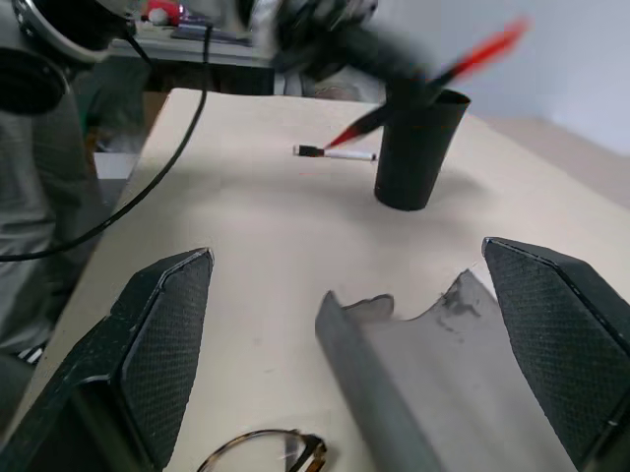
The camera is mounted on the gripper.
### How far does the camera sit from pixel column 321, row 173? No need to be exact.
453 millimeters

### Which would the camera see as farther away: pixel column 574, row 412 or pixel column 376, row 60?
pixel column 376, row 60

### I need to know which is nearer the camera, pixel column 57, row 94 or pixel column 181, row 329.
pixel column 181, row 329

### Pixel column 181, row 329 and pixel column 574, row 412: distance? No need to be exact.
73 millimeters

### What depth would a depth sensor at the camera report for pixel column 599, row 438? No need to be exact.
62 millimeters

